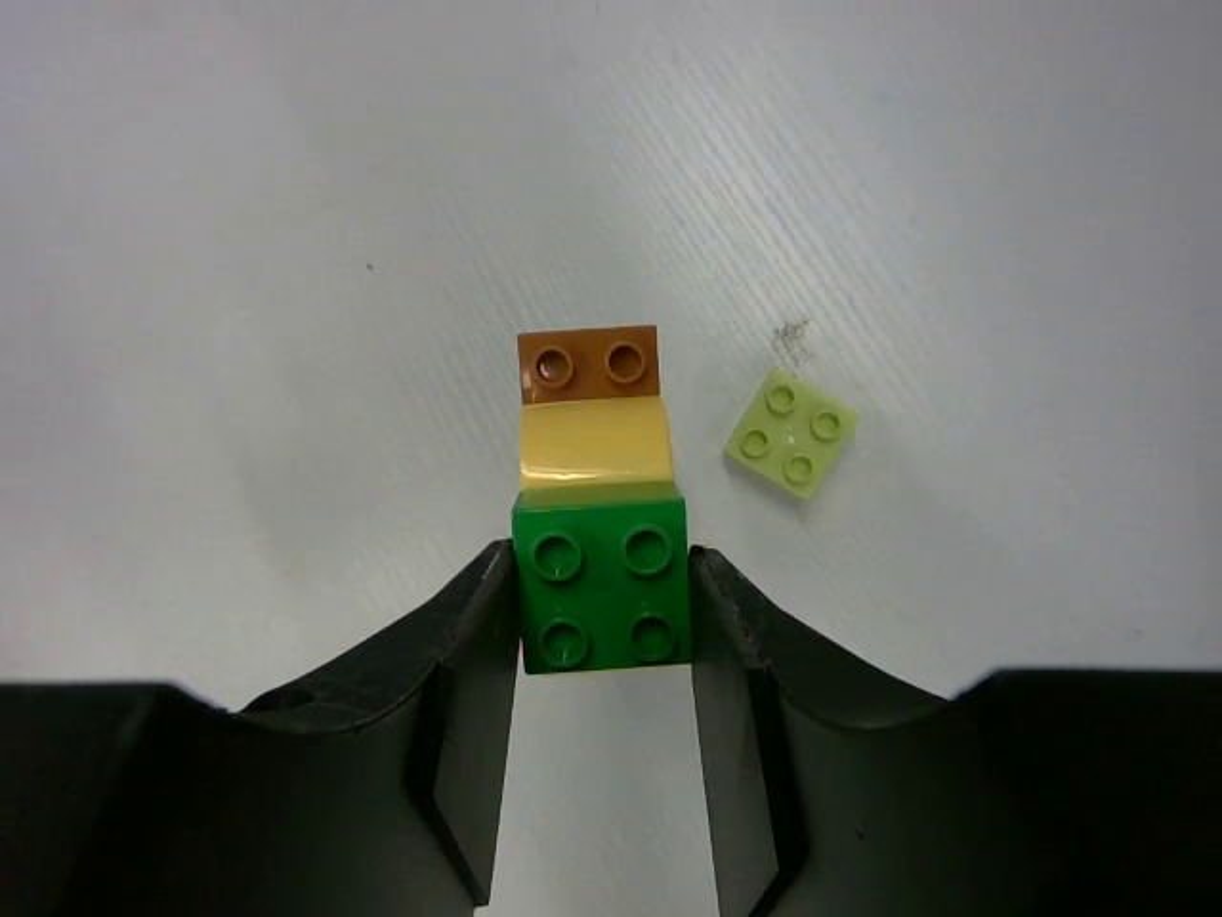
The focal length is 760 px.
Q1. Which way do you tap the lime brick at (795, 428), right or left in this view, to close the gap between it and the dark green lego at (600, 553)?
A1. left

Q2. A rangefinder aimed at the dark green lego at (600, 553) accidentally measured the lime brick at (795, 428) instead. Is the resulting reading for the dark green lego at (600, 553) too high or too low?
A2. too high

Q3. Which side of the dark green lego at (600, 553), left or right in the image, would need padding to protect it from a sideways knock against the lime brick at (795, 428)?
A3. right

